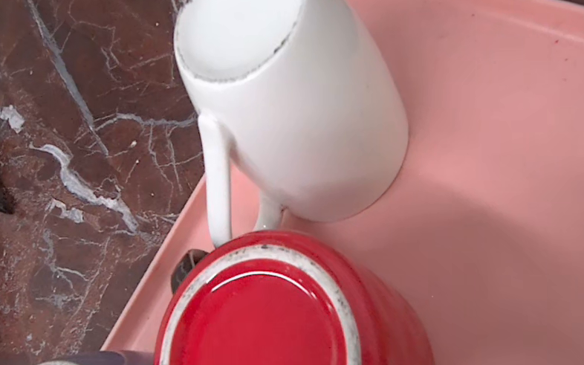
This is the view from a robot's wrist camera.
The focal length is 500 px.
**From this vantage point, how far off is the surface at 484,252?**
I'd say 8.7 inches.

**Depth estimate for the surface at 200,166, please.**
It's 11.9 inches away.

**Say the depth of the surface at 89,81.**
Somewhere near 14.4 inches.

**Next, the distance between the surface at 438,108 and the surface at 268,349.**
~5.9 inches

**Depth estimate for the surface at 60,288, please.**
Estimated at 12.3 inches.

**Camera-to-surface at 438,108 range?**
The camera is 9.9 inches from the surface at 438,108.

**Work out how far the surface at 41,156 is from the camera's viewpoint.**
It's 14.2 inches away.

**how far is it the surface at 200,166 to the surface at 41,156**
~5.4 inches

